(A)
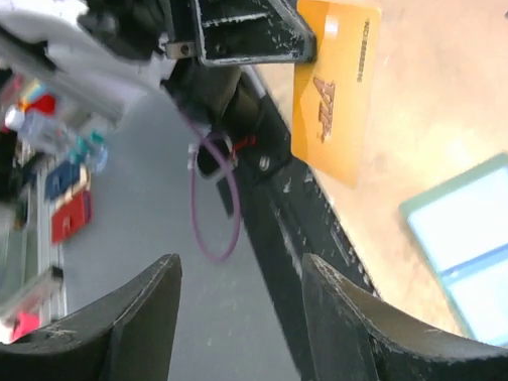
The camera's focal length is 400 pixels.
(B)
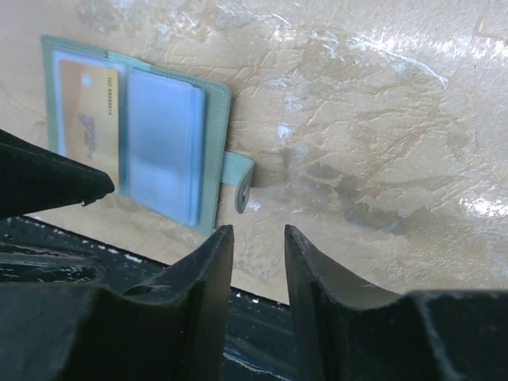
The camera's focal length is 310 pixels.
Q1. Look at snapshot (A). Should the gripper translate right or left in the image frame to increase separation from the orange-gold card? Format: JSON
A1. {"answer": "left"}

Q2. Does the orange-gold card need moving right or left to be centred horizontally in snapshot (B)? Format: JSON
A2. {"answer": "right"}

